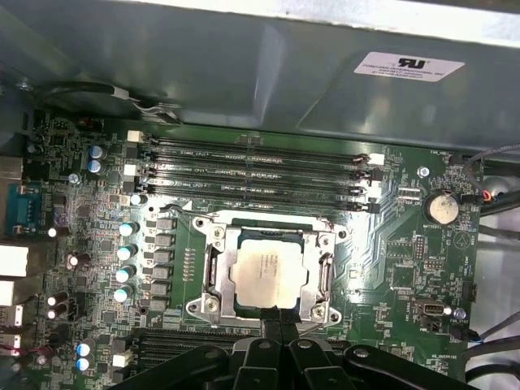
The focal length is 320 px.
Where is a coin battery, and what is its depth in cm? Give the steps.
Position in the image: (444, 209)
Edges: (422, 208), (458, 208)
Size in the image = 458 - 422 = 36 px
True size ~ 2.4 cm
Depth = focal length * true size / size in the image = 320 * 2.4 / 36 = 21.3 cm
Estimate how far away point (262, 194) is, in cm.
21.3
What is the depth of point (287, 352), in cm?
11.3
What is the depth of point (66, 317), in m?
0.21
